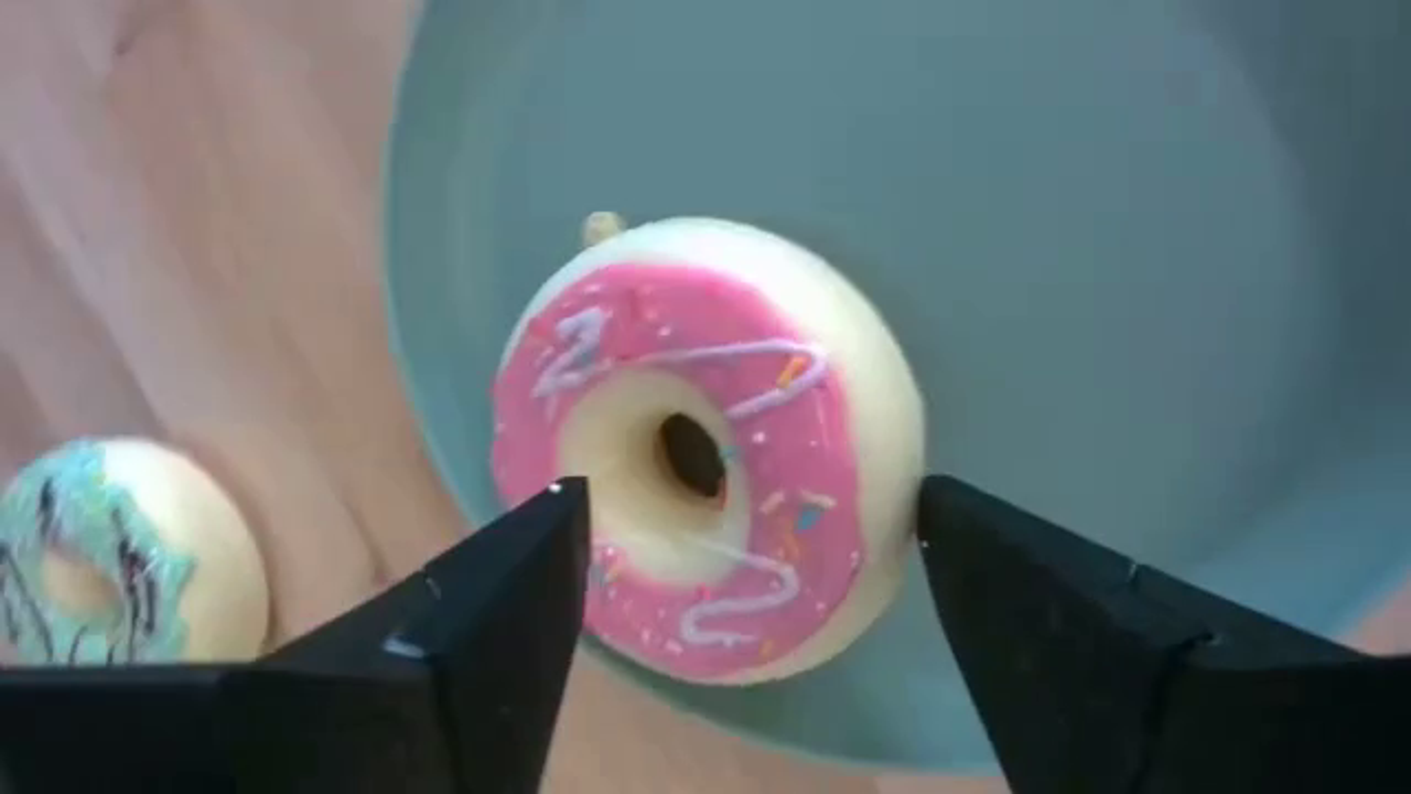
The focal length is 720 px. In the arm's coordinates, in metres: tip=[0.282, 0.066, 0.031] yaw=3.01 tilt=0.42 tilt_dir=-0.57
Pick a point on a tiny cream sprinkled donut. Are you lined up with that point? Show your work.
Tiny cream sprinkled donut: pixel (697, 342)
Spot straight below the gripper: (771, 520)
Offset right in the picture ≈ -0.011 m
Offset up in the picture ≈ 0.027 m
Picture right, in the arm's axes = (cos(yaw), sin(yaw)) = (cos(3.01), sin(3.01)) = (-0.991, 0.131)
Picture up, in the arm's axes = (-sin(yaw), cos(yaw)) = (-0.131, -0.991)
Move = offset right × picture right + offset up × picture up = -0.011 × (-0.991, 0.131) + 0.027 × (-0.131, -0.991) = (0.007, -0.028) m
New position = tip + move = (0.282, 0.066) + (0.007, -0.028) = (0.289, 0.038) m
Length of the move = √(0.007² + (-0.028)²) = 0.029 m
Lined up (within 0.02 m)? 0.029 ≥ 0.02, so no
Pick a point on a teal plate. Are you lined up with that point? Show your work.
Teal plate: pixel (1094, 177)
Spot straight below the gripper: (771, 520)
Offset right in the picture ≈ 0.043 m
Offset up in the picture ≈ 0.052 m
Picture right, in the arm's axes = (cos(yaw), sin(yaw)) = (cos(3.01), sin(3.01)) = (-0.991, 0.131)
Picture up, in the arm's axes = (-sin(yaw), cos(yaw)) = (-0.131, -0.991)
Move = offset right × picture right + offset up × picture up = 0.043 × (-0.991, 0.131) + 0.052 × (-0.131, -0.991) = (-0.049, -0.046) m
New position = tip + move = (0.282, 0.066) + (-0.049, -0.046) = (0.233, 0.020) m
Length of the move = √((-0.049)² + (-0.046)²) = 0.067 m
Lined up (within 0.02 m)? 0.067 ≥ 0.02, so no
